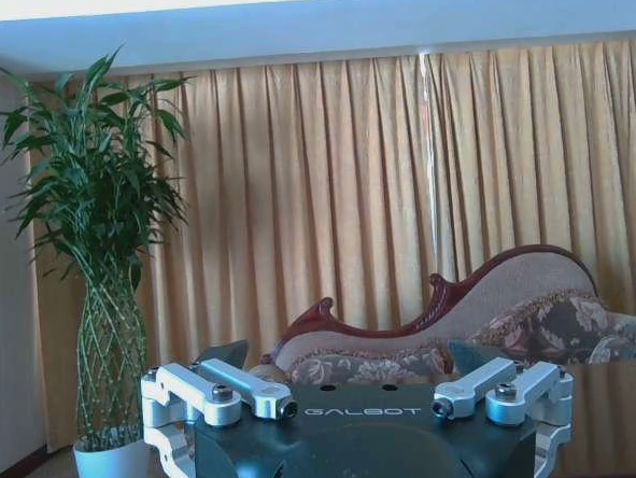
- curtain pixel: (412, 179)
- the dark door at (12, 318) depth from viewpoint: No dark door visible.
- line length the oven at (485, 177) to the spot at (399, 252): No oven in view.
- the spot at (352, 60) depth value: 2.75 m.
